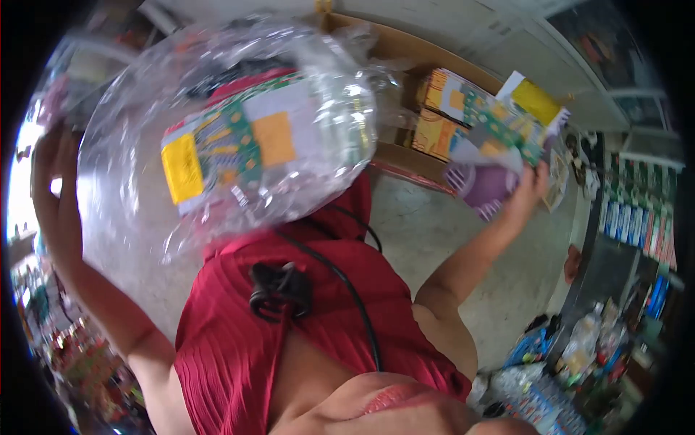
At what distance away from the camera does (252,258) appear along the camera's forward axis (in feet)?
0.674

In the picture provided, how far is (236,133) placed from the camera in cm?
25.3

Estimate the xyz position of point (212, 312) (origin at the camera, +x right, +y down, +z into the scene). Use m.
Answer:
(-0.126, 0.081, 0.164)

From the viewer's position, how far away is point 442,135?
2.246ft

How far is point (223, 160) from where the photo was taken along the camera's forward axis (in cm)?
26.4

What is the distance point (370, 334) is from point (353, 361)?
0.026 metres

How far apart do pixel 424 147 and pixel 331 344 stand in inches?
27.13

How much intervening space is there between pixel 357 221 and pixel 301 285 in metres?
0.338

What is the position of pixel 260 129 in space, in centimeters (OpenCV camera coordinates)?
(-11.6, -12.2, 25.3)

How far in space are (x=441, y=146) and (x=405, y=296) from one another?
24.54 inches

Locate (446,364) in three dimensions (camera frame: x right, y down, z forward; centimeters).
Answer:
(8.4, 12.2, 15.2)

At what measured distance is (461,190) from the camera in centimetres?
38.7

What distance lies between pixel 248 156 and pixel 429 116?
62.7 centimetres

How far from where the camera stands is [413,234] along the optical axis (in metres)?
0.879

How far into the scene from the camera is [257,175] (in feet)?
0.891

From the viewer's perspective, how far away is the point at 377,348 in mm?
154

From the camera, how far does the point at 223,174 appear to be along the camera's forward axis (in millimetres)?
268
